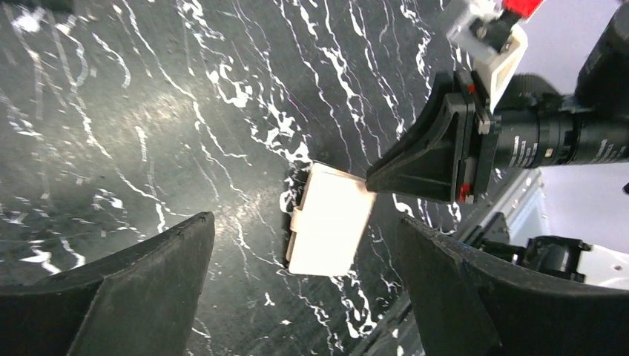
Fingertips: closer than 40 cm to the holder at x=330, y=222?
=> yes
